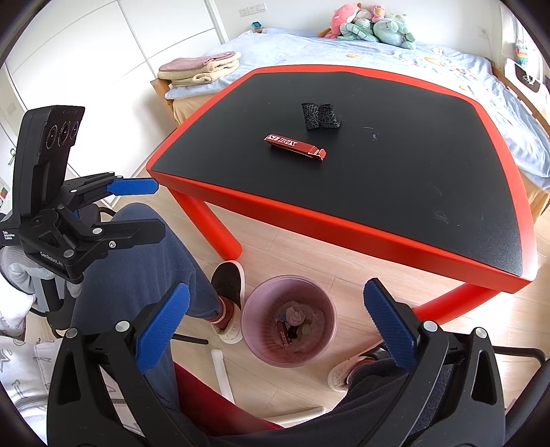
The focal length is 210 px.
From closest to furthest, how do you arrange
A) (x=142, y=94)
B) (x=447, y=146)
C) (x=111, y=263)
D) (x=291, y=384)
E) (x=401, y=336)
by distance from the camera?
(x=401, y=336)
(x=111, y=263)
(x=447, y=146)
(x=291, y=384)
(x=142, y=94)

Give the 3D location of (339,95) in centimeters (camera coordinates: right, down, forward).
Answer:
(13.2, -26.1, 36.4)

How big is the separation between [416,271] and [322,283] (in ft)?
1.070

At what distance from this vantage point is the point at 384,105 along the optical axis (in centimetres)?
31.9

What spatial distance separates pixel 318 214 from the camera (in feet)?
0.743

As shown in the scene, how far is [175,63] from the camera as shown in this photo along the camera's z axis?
0.747m

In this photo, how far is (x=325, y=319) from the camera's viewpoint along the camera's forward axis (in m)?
0.541

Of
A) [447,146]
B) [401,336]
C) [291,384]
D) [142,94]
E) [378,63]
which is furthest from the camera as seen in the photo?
[142,94]

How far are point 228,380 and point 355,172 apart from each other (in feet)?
2.232

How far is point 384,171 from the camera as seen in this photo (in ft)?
0.781

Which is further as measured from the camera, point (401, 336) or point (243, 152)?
point (243, 152)

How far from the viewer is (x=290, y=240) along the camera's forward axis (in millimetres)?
750

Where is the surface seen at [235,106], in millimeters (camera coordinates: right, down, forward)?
(-91, -266, 427)

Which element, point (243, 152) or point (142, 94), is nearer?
point (243, 152)

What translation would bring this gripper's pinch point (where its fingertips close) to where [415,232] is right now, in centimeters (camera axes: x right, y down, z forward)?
(14.5, -2.6, 5.7)

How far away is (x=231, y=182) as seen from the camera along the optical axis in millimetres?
285

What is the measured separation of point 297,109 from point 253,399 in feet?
2.536

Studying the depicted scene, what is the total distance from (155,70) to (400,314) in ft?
5.888

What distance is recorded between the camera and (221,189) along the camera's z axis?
0.283 m

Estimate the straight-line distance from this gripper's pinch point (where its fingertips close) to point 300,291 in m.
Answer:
0.421

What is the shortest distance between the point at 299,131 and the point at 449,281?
2.247 ft

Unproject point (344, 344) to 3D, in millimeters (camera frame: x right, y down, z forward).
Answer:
(203, 358, 527)

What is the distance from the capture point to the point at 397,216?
0.661 ft

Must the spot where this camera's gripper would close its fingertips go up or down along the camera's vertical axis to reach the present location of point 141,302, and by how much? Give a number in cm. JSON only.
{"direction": "down", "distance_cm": 7.0}

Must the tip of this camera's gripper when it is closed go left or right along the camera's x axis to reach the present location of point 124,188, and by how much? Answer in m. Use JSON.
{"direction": "left", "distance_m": 0.164}

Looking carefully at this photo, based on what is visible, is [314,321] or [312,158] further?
[314,321]

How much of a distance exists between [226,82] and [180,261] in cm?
73.4
